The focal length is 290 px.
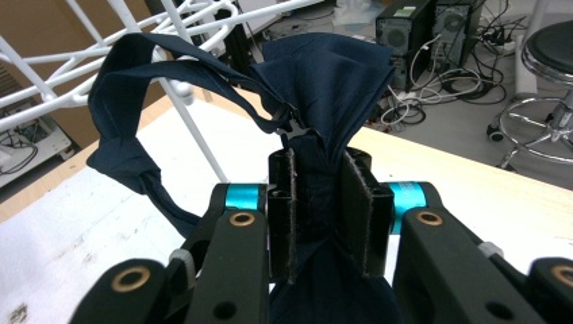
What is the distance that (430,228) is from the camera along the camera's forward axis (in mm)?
65

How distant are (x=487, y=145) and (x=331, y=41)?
1285 millimetres

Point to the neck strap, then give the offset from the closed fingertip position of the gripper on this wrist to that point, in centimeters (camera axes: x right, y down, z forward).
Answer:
(122,116), offset (-6.5, -2.2, -1.2)

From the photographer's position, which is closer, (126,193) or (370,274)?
(370,274)

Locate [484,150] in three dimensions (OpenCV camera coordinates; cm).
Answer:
(75.2, -4.2, 110.7)

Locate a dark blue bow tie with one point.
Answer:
(325, 73)

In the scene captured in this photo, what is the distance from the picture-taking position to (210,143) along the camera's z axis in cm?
42.1

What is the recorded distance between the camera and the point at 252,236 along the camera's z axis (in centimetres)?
6.1

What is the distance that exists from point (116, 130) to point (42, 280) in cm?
32.9

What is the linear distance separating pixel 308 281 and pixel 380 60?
0.068 m

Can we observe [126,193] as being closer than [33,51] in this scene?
Yes

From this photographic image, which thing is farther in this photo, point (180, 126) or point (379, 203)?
point (180, 126)

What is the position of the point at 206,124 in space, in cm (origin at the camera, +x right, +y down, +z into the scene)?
(-12.5, -5.7, 45.8)

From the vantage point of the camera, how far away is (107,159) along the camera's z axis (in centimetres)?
9.6

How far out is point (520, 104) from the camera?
3.836ft

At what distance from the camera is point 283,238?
0.252ft

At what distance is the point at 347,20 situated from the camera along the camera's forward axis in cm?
219.8

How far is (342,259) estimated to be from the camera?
0.087 m

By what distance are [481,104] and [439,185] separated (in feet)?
4.027
